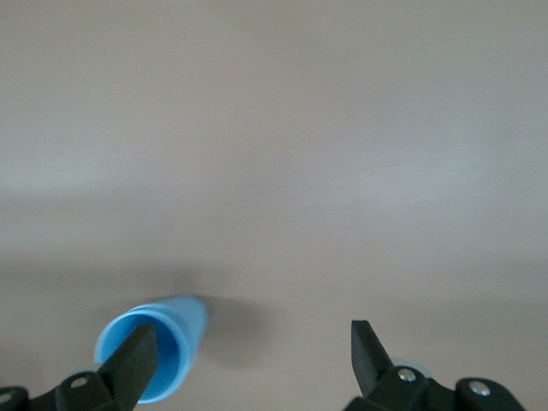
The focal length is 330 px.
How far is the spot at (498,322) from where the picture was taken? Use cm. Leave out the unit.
40.7
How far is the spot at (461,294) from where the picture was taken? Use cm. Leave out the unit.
41.0
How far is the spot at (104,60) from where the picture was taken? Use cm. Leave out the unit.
43.5
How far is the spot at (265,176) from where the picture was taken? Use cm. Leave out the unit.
42.6
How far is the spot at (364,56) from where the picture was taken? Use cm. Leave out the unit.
43.0
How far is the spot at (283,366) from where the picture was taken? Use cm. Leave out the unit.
41.4
